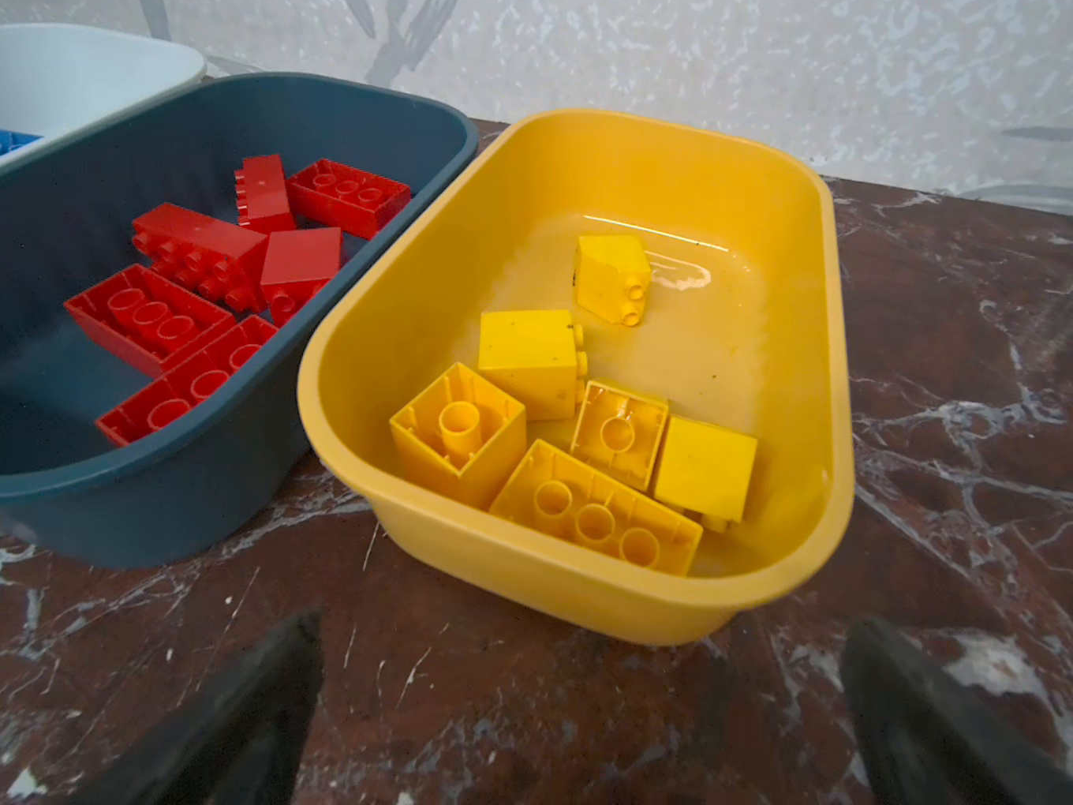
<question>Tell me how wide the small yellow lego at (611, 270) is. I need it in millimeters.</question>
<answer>Approximately 39 mm.</answer>
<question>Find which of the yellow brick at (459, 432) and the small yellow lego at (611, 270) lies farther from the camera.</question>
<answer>It's the small yellow lego.</answer>
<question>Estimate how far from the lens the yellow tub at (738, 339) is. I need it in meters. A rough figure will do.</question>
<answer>I'd estimate 0.27 m.</answer>
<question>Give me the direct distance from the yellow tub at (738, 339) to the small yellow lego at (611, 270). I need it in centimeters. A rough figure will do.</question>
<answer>About 7 cm apart.</answer>
